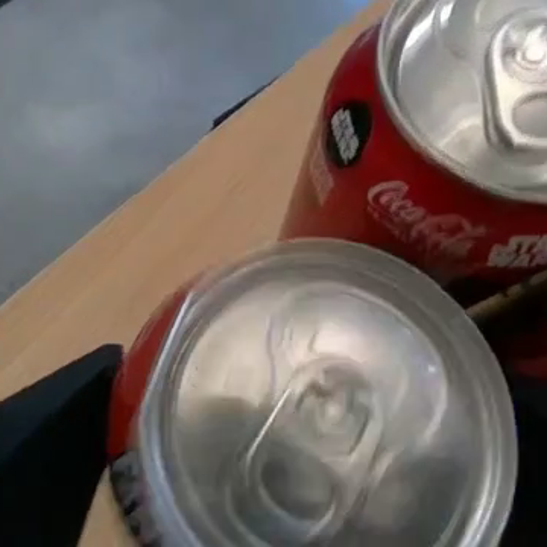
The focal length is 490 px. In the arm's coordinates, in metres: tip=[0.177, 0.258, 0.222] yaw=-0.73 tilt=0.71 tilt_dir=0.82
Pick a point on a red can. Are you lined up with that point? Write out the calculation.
Red can: at (321, 401)
Spot straight below the gripper: (271, 364)
Offset right in the picture ≈ 0.003 m
Offset up in the picture ≈ -0.014 m
Picture right, in the arm's axes = (cos(yaw), sin(yaw)) = (cos(-0.73), sin(-0.73)) = (0.745, -0.667)
Picture up, in the arm's axes = (-sin(yaw), cos(yaw)) = (0.667, 0.745)
Move = offset right × picture right + offset up × picture up = 0.003 × (0.745, -0.667) + (-0.014) × (0.667, 0.745) = (-0.007, -0.012) m
Target = tip + move = (0.177, 0.258) + (-0.007, -0.012) = (0.170, 0.246) m
Distance to move = √((-0.007)² + (-0.012)²) = 0.014 m
Lined up (within 0.02 m)? 0.014 < 0.02, so yes
